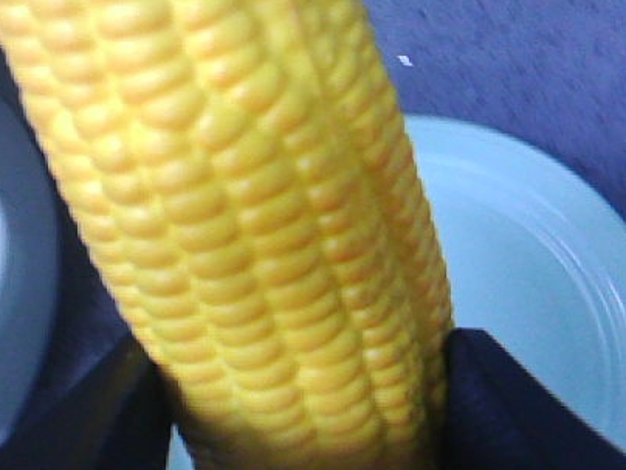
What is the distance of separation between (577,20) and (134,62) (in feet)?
1.02

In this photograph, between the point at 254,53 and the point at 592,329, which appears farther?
the point at 592,329

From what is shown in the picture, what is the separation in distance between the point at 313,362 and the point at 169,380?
0.02 metres

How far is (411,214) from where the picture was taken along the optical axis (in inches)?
4.24

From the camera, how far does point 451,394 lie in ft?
0.32

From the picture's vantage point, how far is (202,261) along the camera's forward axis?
0.313ft

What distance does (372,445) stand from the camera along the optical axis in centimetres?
10.9

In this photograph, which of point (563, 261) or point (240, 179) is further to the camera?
point (563, 261)

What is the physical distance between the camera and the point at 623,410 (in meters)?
0.28

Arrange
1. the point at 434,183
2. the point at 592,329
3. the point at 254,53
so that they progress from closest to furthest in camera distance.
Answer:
the point at 254,53, the point at 592,329, the point at 434,183

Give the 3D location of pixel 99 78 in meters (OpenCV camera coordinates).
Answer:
(-0.024, -0.018, 0.087)

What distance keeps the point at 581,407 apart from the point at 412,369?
21.2cm

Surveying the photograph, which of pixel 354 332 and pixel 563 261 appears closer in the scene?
pixel 354 332

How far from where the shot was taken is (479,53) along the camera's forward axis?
1.160ft

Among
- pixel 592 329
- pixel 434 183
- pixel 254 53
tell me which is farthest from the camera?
pixel 434 183

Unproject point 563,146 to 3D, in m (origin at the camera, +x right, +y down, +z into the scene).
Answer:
(0.108, -0.038, 0.333)

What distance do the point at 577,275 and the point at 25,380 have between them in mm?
217

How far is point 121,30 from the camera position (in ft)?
0.27

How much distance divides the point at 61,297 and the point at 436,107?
0.614 feet

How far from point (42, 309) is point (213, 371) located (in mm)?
217

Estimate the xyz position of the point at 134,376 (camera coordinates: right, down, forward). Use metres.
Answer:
(-0.022, 0.018, 0.098)

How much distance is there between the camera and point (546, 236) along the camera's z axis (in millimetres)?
307

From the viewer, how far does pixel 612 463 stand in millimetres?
82
